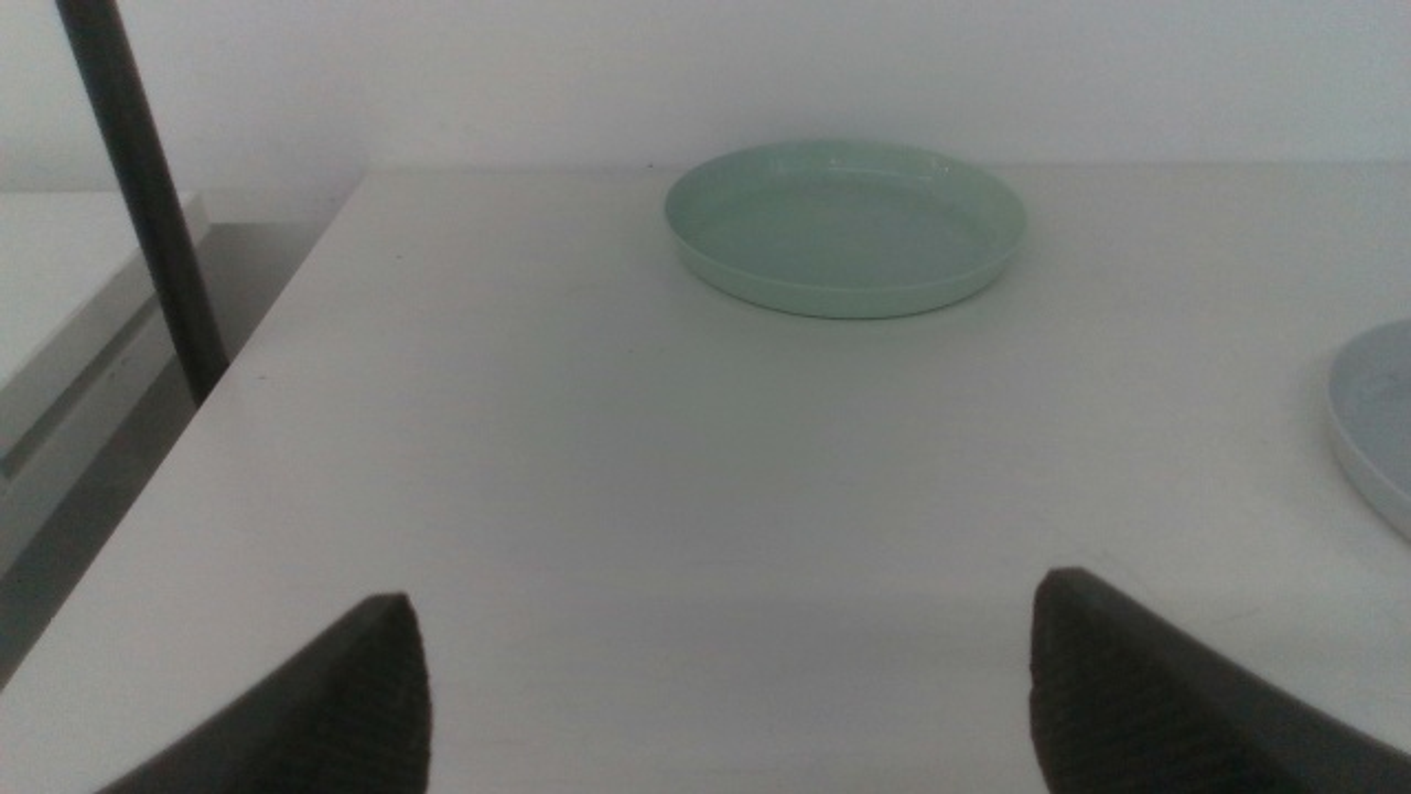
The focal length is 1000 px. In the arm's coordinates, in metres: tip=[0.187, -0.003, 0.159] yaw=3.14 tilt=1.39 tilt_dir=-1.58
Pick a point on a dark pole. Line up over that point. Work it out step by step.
Dark pole: at (159, 250)
Spot straight below the gripper: below the image
Offset right in the image ≈ -0.221 m
Offset up in the image ≈ 0.298 m
Image right, in the arm's axes = (cos(yaw), sin(yaw)) = (cos(3.14), sin(3.14)) = (-1.000, 0.002)
Image up, in the arm's axes = (-sin(yaw), cos(yaw)) = (-0.002, -1.000)
Move = offset right × image right + offset up × image up = -0.221 × (-1.000, 0.002) + 0.298 × (-0.002, -1.000) = (0.220, -0.298) m
Target = tip + move = (0.187, -0.003) + (0.220, -0.298) = (0.407, -0.301) m
Length of the move = √(0.220² + (-0.298)²) = 0.370 m
Lined up to begin with (within 0.02 m)? 0.370 ≥ 0.02, so no
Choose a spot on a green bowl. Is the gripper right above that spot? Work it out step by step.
Green bowl: at (830, 228)
Spot straight below the gripper: below the image
Offset right in the image ≈ 0.070 m
Offset up in the image ≈ 0.427 m
Image right, in the arm's axes = (cos(yaw), sin(yaw)) = (cos(3.14), sin(3.14)) = (-1.000, 0.002)
Image up, in the arm's axes = (-sin(yaw), cos(yaw)) = (-0.002, -1.000)
Move = offset right × image right + offset up × image up = 0.070 × (-1.000, 0.002) + 0.427 × (-0.002, -1.000) = (-0.071, -0.427) m
Target = tip + move = (0.187, -0.003) + (-0.071, -0.427) = (0.116, -0.430) m
Length of the move = √((-0.071)² + (-0.427)²) = 0.433 m
Lined up (within 0.02 m)? 0.433 ≥ 0.02, so no
